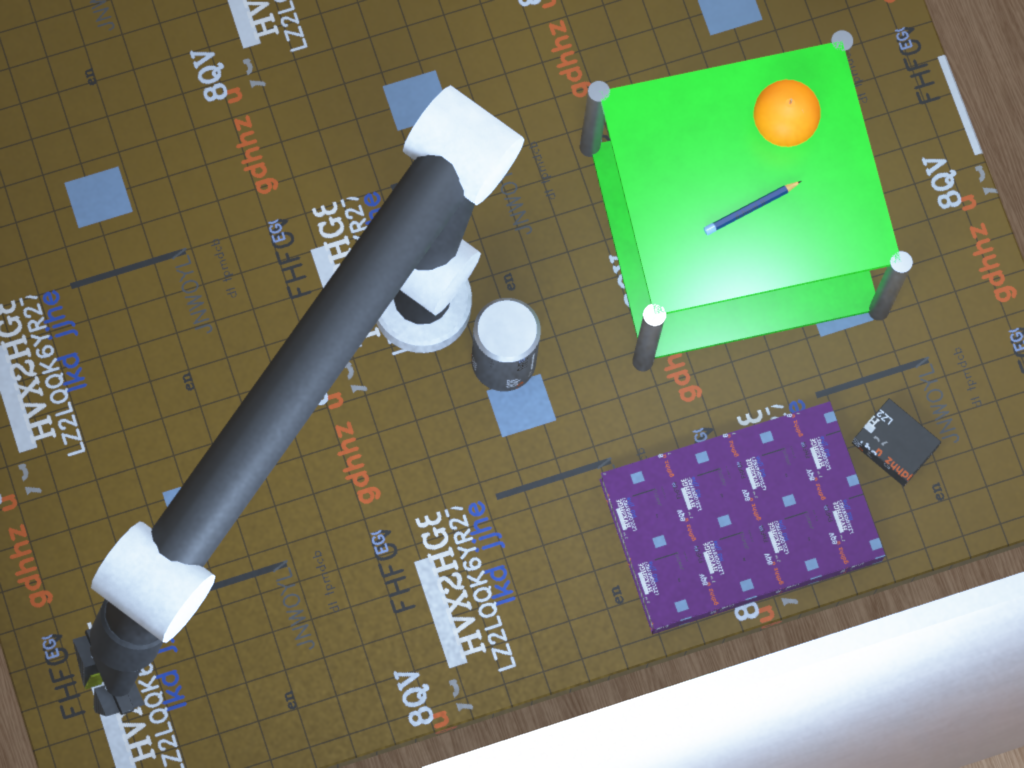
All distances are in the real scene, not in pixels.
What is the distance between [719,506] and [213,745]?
556 mm

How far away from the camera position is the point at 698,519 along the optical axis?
11.933 ft

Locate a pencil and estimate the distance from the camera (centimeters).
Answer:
(749, 208), 356.0 centimeters

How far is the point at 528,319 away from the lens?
11.767ft

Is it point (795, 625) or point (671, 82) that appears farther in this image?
point (795, 625)

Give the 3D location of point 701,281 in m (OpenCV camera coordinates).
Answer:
(0.185, -0.100, 3.548)

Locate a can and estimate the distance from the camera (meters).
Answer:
[505, 344], 3.579 meters

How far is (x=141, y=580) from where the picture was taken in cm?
327.7

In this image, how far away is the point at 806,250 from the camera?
140.15 inches

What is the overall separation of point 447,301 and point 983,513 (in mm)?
590

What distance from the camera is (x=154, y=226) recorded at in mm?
3726

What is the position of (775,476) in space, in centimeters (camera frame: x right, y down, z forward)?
(26.4, 9.3, 365.1)

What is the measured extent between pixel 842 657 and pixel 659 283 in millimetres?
491

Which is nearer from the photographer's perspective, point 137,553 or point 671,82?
point 137,553

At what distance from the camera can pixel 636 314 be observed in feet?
12.176

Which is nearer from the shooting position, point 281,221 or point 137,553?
point 137,553

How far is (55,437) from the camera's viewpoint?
12.030 ft

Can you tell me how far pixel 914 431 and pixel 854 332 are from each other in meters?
0.126

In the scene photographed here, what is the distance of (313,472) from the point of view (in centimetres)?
366.6
